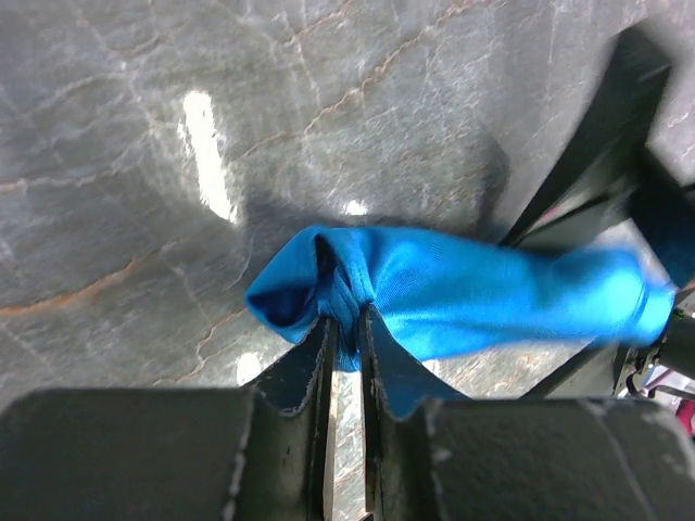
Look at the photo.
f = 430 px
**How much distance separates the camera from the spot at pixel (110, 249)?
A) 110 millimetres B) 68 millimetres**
A) 110 millimetres

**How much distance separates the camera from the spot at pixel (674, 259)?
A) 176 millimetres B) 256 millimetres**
A) 176 millimetres

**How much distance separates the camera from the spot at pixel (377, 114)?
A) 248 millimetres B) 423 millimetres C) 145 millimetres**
C) 145 millimetres

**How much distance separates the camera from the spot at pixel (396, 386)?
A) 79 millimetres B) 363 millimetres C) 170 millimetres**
A) 79 millimetres

